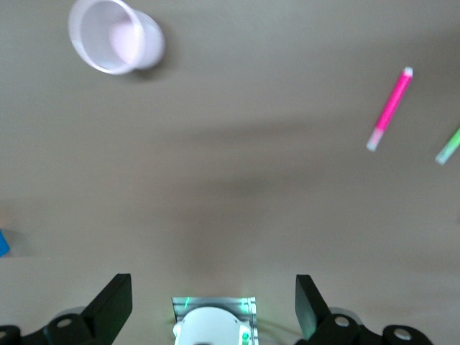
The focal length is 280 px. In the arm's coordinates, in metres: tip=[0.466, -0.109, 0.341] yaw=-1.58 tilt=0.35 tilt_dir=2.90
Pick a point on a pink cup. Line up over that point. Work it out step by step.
Pink cup: pixel (115, 36)
Where the gripper would land: (242, 128)
Offset right in the image ≈ -0.190 m
Offset up in the image ≈ 0.146 m
Image right, in the arm's axes = (cos(yaw), sin(yaw)) = (cos(-1.58), sin(-1.58)) = (-0.009, -1.000)
Image up, in the arm's axes = (-sin(yaw), cos(yaw)) = (1.000, -0.009)
Move = offset right * image right + offset up * image up = -0.190 * (-0.009, -1.000) + 0.146 * (1.000, -0.009) = (0.148, 0.189) m
Goal = tip + move = (0.466, -0.109) + (0.148, 0.189) = (0.614, 0.080) m
Length of the move = sqrt(0.148^2 + 0.189^2) = 0.240 m
Lined up before moving (within 0.02 m)? 0.240 >= 0.02, so no
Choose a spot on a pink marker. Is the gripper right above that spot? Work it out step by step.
Pink marker: pixel (389, 109)
Where the gripper would land: (242, 128)
Offset right in the image ≈ 0.237 m
Offset up in the image ≈ 0.033 m
Image right, in the arm's axes = (cos(yaw), sin(yaw)) = (cos(-1.58), sin(-1.58)) = (-0.009, -1.000)
Image up, in the arm's axes = (-sin(yaw), cos(yaw)) = (1.000, -0.009)
Move = offset right * image right + offset up * image up = 0.237 * (-0.009, -1.000) + 0.033 * (1.000, -0.009) = (0.031, -0.237) m
Goal = tip + move = (0.466, -0.109) + (0.031, -0.237) = (0.497, -0.346) m
Length of the move = sqrt(0.031^2 + (-0.237)^2) = 0.239 m
Lined up (within 0.02 m)? 0.239 >= 0.02, so no
